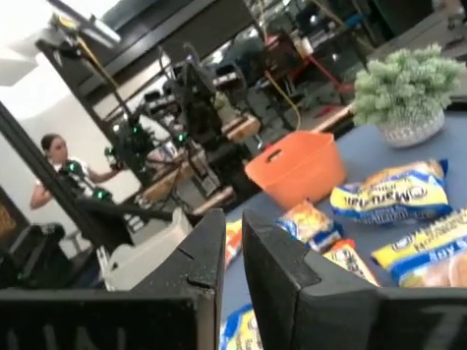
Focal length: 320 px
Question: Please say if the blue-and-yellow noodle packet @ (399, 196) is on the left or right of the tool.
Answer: right

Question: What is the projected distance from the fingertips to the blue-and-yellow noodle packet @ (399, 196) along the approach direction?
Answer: 9.0 inches

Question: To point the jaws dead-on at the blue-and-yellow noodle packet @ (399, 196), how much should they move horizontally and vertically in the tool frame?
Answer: 8.0 inches right, 3.8 inches down

